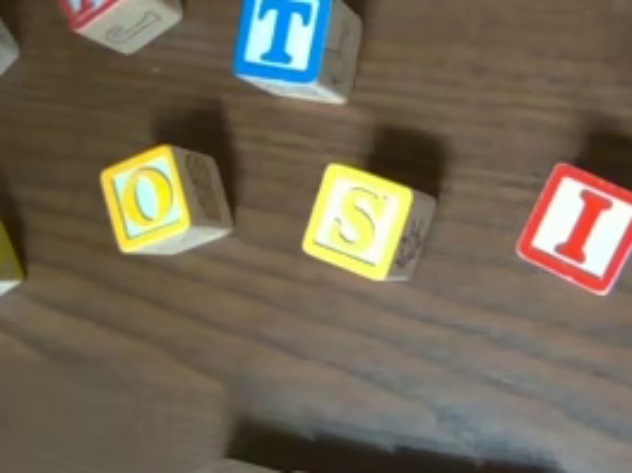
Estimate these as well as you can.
Q1. in this photo, which way does the yellow cube at <368, 231> have to slide to end up at the red-edged cube at <587, 224>: right or left?
A1. right

Q2. Considering the gripper fingers open to 0.07 metres, is the red-edged cube at <587, 224> too wide to fit between them?
A2. no

Q3. Would the robot find the yellow cube at <368, 231> too wide for its fingers, which open to 0.07 metres?
A3. no

